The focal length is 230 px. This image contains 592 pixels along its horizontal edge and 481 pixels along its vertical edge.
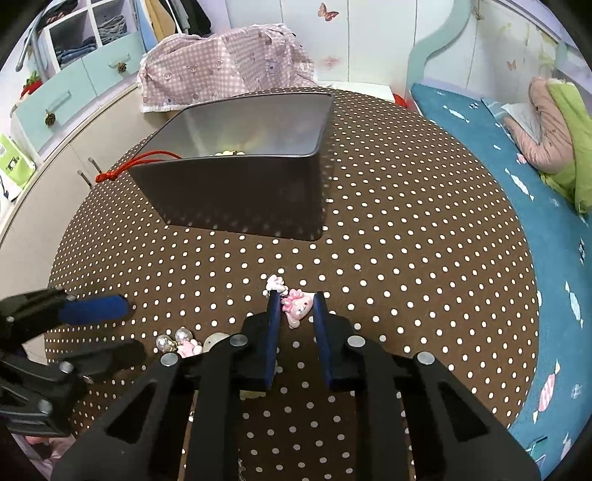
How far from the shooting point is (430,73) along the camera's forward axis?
0.930m

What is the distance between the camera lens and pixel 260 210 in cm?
14.0

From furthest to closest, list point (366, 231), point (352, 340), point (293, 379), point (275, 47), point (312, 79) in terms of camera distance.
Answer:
point (312, 79), point (275, 47), point (366, 231), point (293, 379), point (352, 340)

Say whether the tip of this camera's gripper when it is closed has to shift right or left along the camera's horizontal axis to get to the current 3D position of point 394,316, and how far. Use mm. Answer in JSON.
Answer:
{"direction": "right", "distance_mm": 57}

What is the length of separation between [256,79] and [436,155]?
954 mm

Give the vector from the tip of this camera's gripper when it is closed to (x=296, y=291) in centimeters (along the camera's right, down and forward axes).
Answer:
(-0.1, -0.7, 0.5)

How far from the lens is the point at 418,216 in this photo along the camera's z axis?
0.157m

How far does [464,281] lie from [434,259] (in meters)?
0.027

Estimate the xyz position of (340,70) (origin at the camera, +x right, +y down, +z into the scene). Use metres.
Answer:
(0.282, -1.072, 1.127)

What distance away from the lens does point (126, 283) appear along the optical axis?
153mm

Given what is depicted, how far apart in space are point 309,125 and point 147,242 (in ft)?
0.574

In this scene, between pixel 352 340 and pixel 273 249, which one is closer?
pixel 352 340

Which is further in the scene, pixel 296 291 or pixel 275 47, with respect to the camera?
pixel 275 47

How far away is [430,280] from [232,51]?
37.01 inches

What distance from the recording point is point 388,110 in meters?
0.264

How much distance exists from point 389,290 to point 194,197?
0.139 m

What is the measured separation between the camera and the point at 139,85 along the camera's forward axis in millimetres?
672

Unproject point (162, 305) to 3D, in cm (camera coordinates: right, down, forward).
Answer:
(-9.5, 4.6, 13.9)

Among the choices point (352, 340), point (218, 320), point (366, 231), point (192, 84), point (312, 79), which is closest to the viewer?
point (352, 340)

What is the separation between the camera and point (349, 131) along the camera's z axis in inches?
9.17

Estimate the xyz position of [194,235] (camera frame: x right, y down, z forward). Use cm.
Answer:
(-8.1, -0.4, 17.2)

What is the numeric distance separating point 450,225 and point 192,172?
0.186 m

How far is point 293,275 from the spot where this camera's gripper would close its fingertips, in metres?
0.020

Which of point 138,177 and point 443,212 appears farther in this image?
point 443,212

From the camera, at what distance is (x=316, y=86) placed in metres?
1.029

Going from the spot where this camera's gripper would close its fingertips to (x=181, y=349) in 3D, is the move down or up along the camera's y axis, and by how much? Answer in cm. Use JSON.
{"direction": "down", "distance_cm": 2.8}

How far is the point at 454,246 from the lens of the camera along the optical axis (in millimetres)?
138
